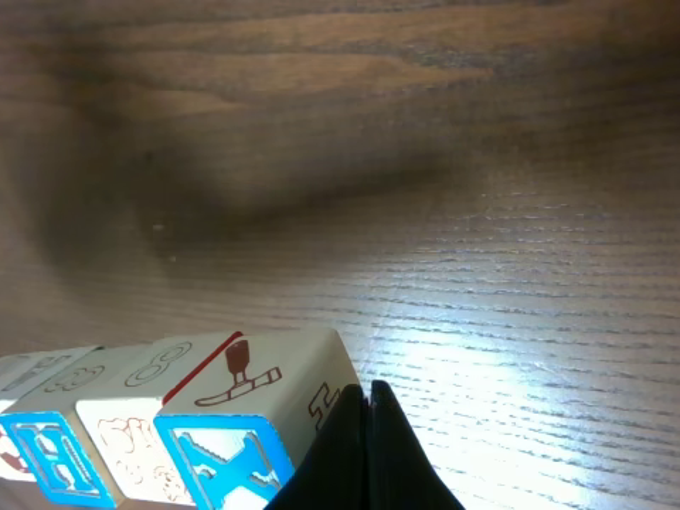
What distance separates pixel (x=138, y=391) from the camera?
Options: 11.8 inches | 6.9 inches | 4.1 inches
4.1 inches

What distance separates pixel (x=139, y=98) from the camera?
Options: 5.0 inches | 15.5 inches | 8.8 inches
8.8 inches

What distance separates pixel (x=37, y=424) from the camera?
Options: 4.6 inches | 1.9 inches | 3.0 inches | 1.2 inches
4.6 inches

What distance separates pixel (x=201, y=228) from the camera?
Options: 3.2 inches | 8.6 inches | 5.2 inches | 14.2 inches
8.6 inches

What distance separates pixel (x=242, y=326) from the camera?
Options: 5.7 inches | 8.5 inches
8.5 inches

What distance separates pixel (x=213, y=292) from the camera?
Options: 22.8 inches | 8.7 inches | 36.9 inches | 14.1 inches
8.7 inches

